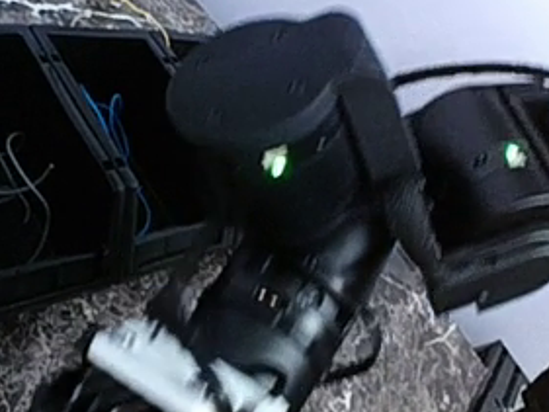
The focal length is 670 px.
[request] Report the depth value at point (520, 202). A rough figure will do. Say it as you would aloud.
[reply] two hundred thirty-nine millimetres
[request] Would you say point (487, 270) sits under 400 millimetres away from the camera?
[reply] yep
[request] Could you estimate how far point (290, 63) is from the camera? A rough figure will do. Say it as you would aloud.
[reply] two hundred eleven millimetres
